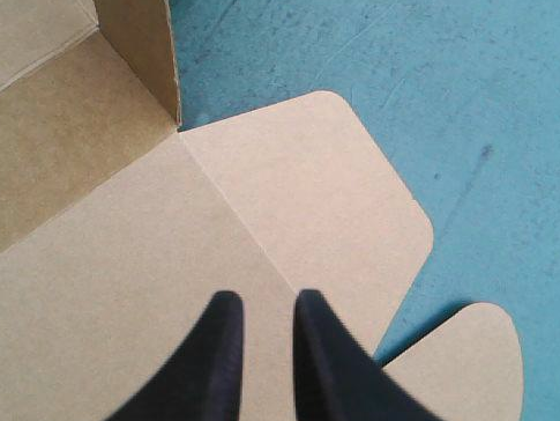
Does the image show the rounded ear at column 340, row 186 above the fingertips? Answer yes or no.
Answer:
yes
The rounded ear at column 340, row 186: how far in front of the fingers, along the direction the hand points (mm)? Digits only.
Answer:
234
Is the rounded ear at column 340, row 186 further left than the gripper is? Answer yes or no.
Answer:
no
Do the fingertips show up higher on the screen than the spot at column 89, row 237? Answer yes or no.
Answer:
no
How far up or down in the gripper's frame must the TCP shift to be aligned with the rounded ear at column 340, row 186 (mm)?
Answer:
down 58
